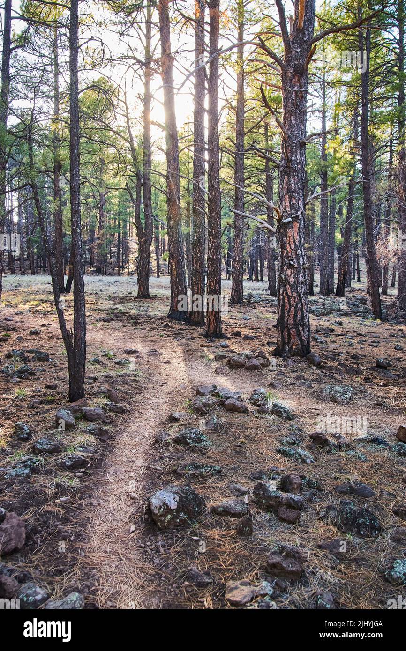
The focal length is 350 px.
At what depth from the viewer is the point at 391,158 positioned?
18.7 metres

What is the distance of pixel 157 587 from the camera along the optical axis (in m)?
2.31

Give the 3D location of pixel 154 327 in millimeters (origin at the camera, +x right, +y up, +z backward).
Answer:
(-1479, -50, -10719)

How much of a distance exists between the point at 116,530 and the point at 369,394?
4.39m

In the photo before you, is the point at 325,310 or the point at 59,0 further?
the point at 325,310

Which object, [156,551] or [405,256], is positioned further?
[405,256]

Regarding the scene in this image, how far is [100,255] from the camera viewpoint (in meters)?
37.0

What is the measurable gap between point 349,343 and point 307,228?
16202 millimetres

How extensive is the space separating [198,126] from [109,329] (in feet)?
25.4

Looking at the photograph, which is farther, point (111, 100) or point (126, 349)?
point (126, 349)

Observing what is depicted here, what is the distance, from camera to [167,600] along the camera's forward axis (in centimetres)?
221

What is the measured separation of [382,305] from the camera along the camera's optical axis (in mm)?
17688

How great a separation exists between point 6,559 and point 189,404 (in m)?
2.90

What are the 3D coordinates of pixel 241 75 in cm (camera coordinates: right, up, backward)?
(151, 975, -1384)

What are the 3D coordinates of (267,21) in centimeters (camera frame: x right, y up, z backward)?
(226, 1060, -1236)

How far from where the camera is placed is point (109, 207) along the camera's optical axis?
37.9 metres

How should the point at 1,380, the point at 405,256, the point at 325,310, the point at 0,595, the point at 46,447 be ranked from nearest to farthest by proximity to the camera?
the point at 0,595, the point at 46,447, the point at 1,380, the point at 405,256, the point at 325,310

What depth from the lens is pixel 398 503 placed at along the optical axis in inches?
120

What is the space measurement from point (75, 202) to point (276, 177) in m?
17.0

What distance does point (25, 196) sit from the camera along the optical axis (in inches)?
263

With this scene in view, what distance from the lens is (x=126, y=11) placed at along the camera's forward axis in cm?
668

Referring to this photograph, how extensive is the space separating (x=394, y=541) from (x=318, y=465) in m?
1.06

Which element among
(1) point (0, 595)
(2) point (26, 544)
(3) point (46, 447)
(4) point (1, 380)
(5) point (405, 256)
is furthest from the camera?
(5) point (405, 256)
